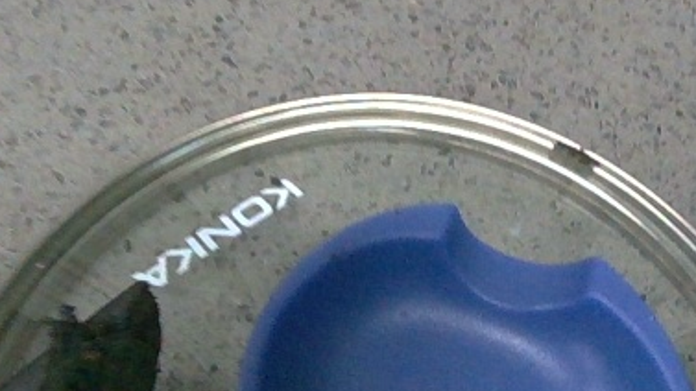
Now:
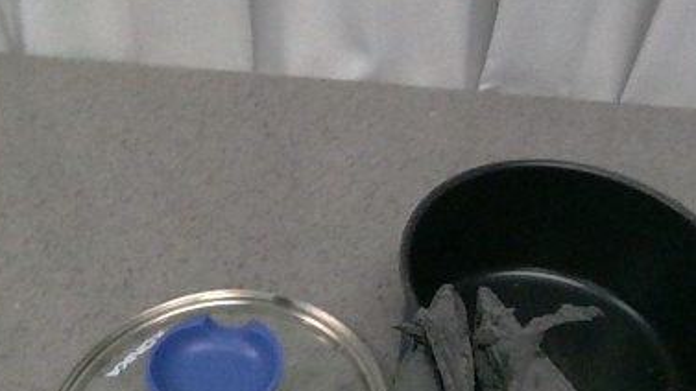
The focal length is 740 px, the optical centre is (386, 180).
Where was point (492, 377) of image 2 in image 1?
on the gripper
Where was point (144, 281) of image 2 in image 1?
[262, 29]
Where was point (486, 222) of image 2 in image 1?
out of view
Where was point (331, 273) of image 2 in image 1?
[670, 105]
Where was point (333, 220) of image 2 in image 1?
out of view
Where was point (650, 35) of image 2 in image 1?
out of view
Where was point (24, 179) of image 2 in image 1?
out of view
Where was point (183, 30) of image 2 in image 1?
out of view
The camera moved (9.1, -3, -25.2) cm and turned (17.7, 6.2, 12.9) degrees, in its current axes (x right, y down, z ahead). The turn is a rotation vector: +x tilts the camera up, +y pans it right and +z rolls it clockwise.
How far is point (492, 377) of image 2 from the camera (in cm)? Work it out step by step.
Match in image 1: it moves with the camera, so can't triangulate
Depth ~ 8.2 cm
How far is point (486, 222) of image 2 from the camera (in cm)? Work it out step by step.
Match in image 1: out of view, so can't triangulate
Depth ~ 42.7 cm
